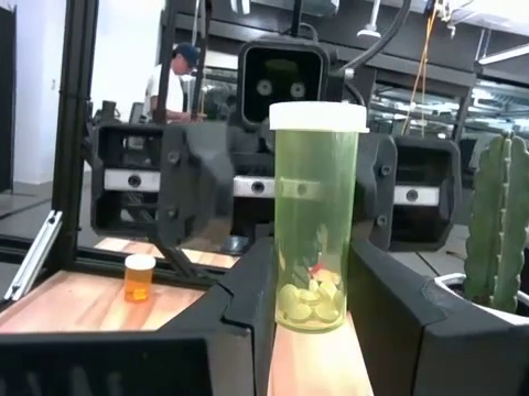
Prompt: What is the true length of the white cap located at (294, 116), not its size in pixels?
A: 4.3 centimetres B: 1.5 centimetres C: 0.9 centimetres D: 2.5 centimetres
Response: D: 2.5 centimetres

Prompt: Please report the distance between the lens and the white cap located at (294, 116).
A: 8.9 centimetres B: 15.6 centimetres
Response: A: 8.9 centimetres

